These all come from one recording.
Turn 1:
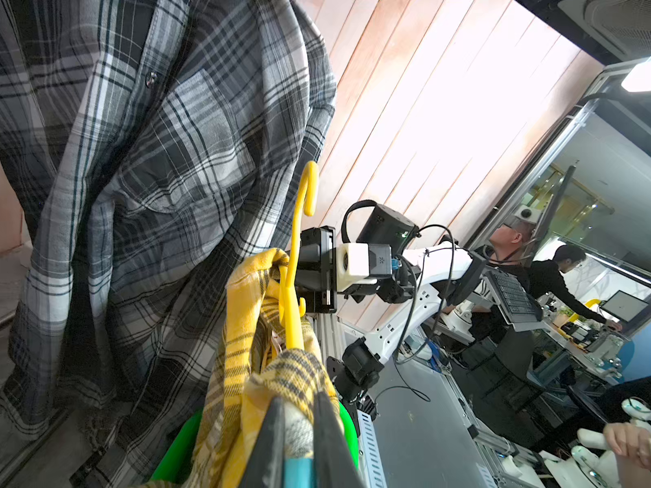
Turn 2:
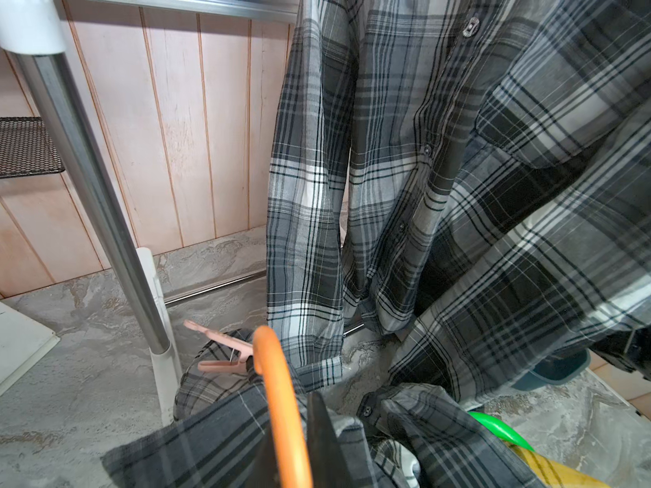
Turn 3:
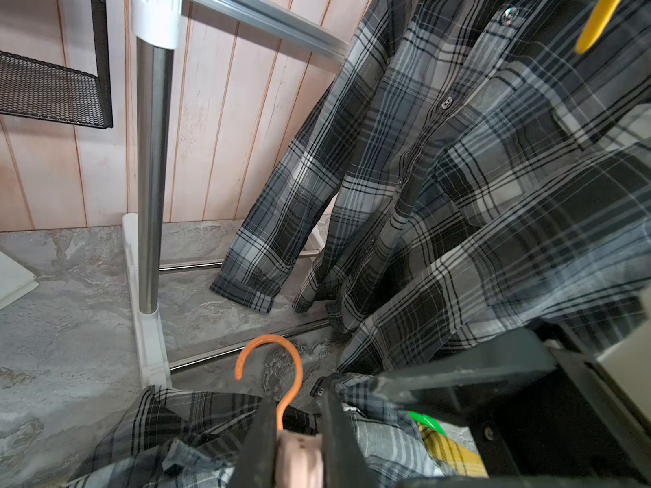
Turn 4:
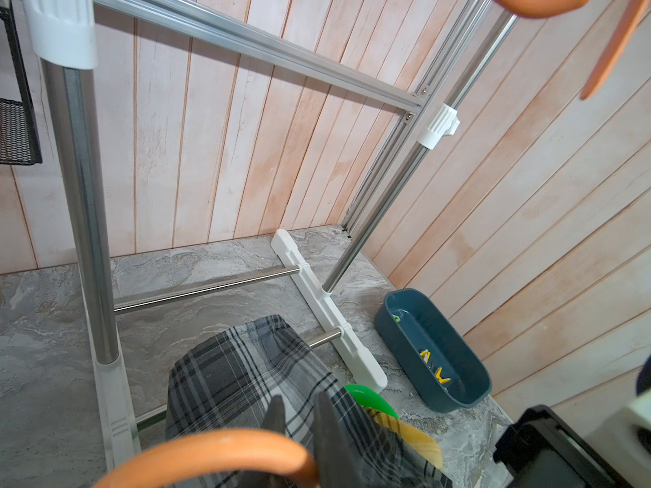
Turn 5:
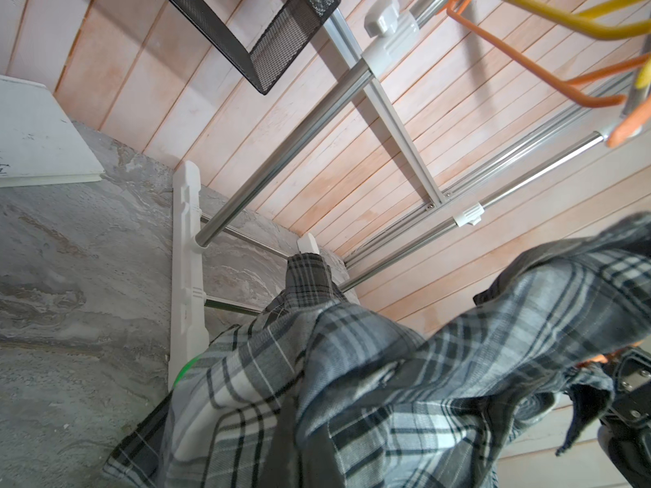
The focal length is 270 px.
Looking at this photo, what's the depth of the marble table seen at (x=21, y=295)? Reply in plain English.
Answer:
The marble table seen at (x=21, y=295) sits 0.239 m from the camera.
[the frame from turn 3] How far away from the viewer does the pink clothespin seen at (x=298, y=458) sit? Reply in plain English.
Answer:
As far as I can tell, the pink clothespin seen at (x=298, y=458) is 0.063 m from the camera.
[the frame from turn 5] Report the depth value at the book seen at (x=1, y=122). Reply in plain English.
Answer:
The depth of the book seen at (x=1, y=122) is 0.288 m.
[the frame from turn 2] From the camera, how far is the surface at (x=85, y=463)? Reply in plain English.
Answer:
The range from the camera to the surface at (x=85, y=463) is 0.277 m.
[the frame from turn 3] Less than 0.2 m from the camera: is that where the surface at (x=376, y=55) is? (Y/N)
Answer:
N.
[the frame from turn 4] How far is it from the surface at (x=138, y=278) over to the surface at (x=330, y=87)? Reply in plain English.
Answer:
The direct distance between the surface at (x=138, y=278) and the surface at (x=330, y=87) works out to 0.487 m.
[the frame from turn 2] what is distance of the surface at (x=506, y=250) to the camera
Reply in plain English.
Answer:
The z-distance from the camera to the surface at (x=506, y=250) is 0.264 m.
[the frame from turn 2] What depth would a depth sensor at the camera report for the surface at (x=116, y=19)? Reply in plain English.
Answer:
From the lens, the surface at (x=116, y=19) is about 0.297 m away.
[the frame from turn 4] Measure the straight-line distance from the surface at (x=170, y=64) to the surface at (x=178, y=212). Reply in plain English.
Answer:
Going straight from the surface at (x=170, y=64) to the surface at (x=178, y=212) covers 0.232 m.
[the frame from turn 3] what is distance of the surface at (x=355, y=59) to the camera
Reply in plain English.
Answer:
The camera is separated from the surface at (x=355, y=59) by 0.376 m.
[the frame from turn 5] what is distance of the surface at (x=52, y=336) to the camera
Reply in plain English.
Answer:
The surface at (x=52, y=336) appears at a camera distance of 0.242 m.
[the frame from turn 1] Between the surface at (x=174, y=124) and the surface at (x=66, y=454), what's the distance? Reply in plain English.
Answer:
As the crow flies, the surface at (x=174, y=124) to the surface at (x=66, y=454) is 0.414 m.
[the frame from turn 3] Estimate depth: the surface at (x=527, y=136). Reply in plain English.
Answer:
From where the picture was taken, the surface at (x=527, y=136) is about 0.289 m away.
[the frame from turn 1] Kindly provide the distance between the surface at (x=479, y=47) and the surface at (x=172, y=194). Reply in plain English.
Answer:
Measured in 3D, the distance from the surface at (x=479, y=47) to the surface at (x=172, y=194) is 0.832 m.
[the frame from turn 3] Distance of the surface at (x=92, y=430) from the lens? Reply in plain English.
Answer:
Along the camera's viewing axis, the surface at (x=92, y=430) is 0.286 m out.
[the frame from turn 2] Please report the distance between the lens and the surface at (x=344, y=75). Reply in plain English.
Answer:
The surface at (x=344, y=75) lies at roughly 0.283 m from the camera.
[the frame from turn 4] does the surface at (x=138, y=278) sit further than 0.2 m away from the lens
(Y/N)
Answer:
Y.
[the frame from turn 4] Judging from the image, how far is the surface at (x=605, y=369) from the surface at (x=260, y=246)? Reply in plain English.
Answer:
distance from the surface at (x=605, y=369) to the surface at (x=260, y=246) is roughly 0.724 m
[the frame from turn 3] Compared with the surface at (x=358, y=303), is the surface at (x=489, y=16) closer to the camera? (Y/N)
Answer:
Y.
